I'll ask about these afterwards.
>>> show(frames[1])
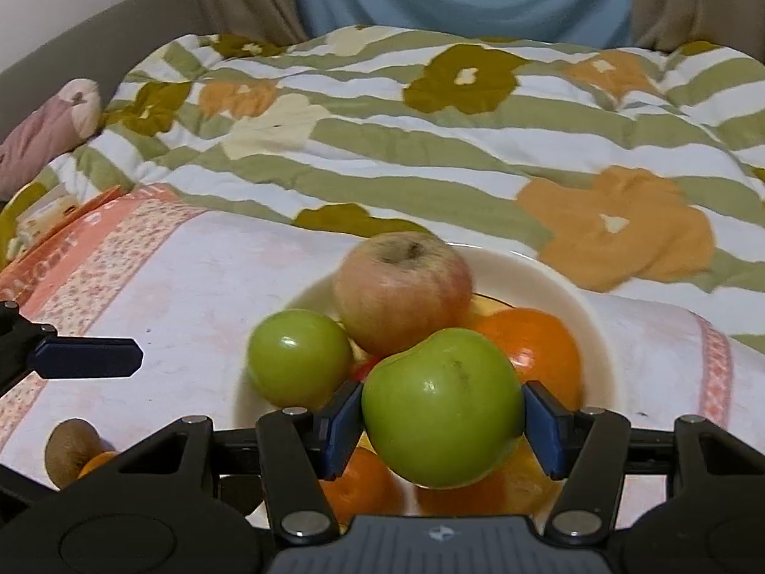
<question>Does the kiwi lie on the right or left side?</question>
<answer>left</answer>
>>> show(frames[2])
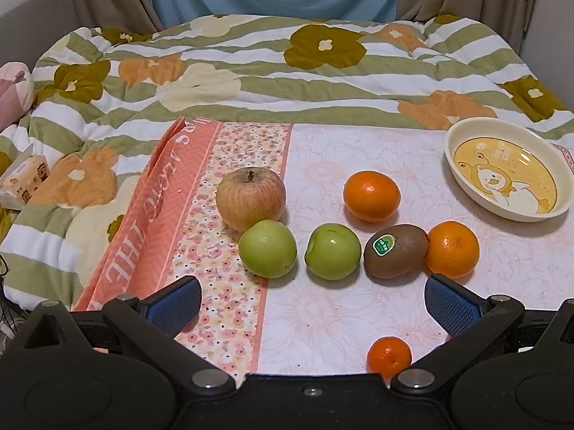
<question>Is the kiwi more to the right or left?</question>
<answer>right</answer>
